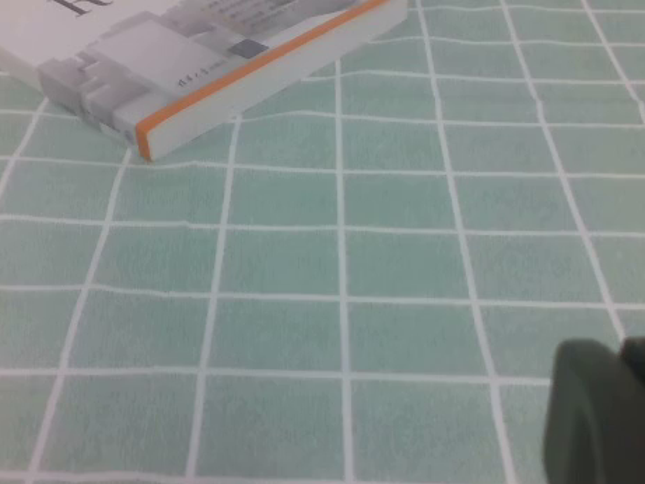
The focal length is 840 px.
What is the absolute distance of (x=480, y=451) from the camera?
0.254 meters

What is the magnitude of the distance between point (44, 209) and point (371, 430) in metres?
0.164

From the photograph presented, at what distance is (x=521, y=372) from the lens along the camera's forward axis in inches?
11.02

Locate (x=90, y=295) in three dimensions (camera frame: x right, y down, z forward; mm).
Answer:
(-83, 19, 299)

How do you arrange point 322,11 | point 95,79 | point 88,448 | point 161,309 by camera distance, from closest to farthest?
point 88,448 → point 161,309 → point 95,79 → point 322,11

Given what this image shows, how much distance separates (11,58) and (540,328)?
274 millimetres

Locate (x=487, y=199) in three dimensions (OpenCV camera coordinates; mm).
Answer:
(67, -17, 350)

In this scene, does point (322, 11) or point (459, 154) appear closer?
point (459, 154)

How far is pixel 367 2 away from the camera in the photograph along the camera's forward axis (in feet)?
1.421

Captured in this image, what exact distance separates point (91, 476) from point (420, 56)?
277 millimetres

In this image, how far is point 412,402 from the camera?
268 mm

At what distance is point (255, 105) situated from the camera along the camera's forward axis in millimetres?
398

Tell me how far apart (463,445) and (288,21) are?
9.66 inches

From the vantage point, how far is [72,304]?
0.296m

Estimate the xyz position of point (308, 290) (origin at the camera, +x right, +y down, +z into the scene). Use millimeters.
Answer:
(-5, 18, 307)

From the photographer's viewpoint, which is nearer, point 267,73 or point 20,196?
point 20,196

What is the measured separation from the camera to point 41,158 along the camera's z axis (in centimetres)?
36.0

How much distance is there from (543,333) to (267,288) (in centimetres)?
9.7

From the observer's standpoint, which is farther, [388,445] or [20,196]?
[20,196]

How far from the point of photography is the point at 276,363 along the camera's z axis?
0.914 feet

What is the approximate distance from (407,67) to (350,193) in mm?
105

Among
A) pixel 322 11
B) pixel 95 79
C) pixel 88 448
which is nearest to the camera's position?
pixel 88 448

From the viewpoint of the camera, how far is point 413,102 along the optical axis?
15.86 inches
